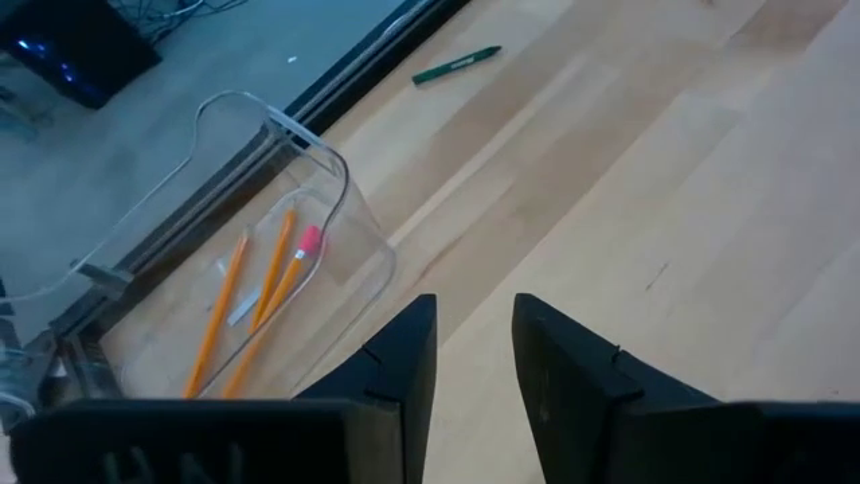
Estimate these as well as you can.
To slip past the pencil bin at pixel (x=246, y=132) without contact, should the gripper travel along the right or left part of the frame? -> Right
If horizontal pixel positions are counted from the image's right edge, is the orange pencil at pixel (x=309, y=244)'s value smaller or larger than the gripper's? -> Larger
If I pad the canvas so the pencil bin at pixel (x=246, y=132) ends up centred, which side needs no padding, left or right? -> Right
